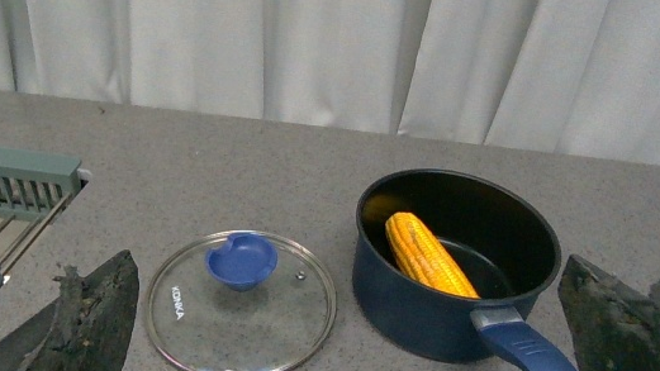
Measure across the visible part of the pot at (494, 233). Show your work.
Actual size ≈ 12.5 cm
Opposite edges: (472, 360), (554, 233)
Size in pixels = sqrt((554 - 472)^2 + (360 - 233)^2) = 151 px
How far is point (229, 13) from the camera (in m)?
0.661
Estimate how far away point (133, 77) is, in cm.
74.0
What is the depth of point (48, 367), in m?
0.068
